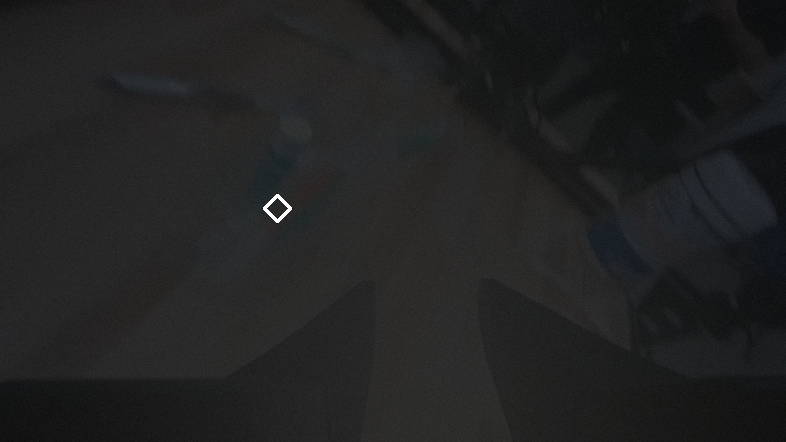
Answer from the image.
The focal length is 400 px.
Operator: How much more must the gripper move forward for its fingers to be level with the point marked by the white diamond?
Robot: 5.1 in
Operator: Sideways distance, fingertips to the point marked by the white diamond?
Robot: 3.2 in left
